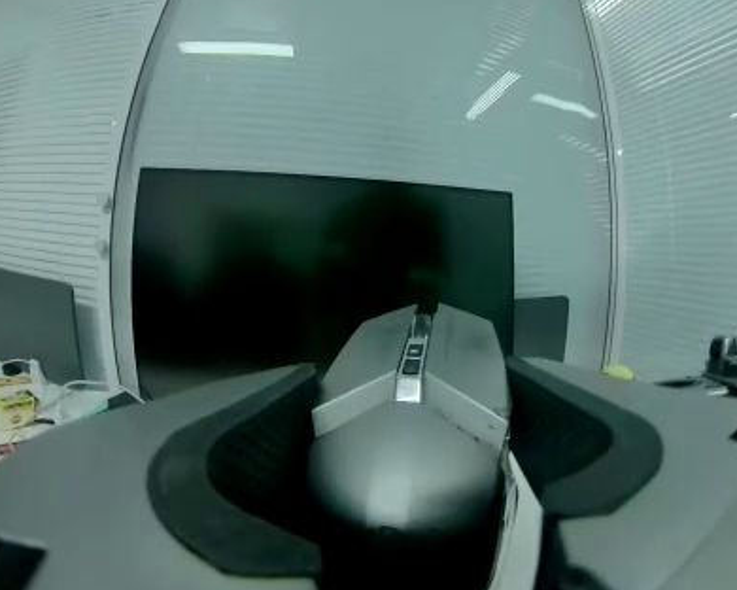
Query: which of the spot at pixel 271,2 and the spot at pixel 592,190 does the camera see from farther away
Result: Ranking the spot at pixel 271,2 and the spot at pixel 592,190 by depth, the farther comes out as the spot at pixel 592,190.
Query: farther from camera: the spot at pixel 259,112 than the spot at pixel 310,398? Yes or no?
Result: Yes.
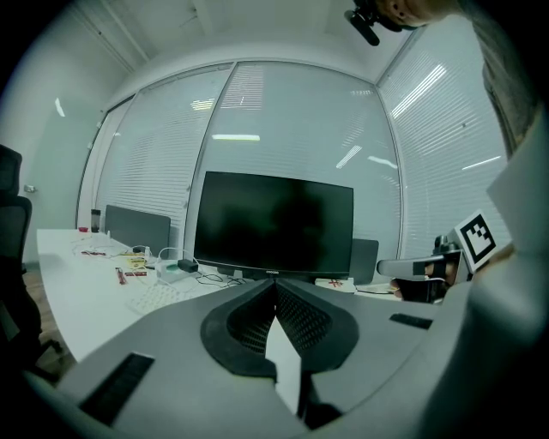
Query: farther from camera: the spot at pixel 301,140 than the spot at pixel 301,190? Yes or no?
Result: Yes.
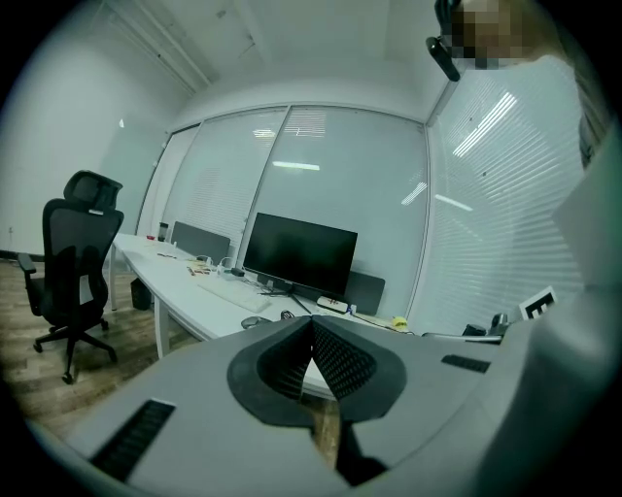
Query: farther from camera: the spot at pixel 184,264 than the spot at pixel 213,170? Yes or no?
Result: No.
